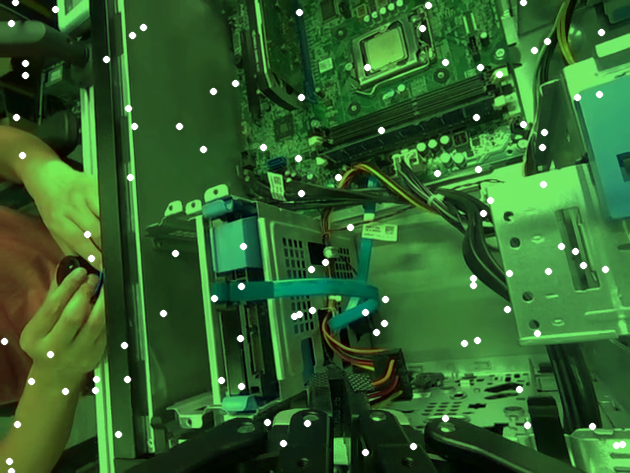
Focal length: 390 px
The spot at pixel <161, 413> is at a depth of 22 cm.
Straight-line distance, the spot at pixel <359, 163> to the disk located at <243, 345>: 18 cm.
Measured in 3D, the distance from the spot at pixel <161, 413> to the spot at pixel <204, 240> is 10 cm.
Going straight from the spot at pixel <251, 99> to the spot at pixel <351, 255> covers 20 cm.
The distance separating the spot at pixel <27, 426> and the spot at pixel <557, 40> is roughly 72 cm.
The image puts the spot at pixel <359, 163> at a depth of 32 cm.
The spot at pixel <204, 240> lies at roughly 23 cm from the camera.
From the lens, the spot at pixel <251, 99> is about 39 cm away.
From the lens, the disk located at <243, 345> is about 21 cm away.
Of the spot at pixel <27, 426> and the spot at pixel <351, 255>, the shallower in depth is the spot at pixel <351, 255>.
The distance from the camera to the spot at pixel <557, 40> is 26 cm.
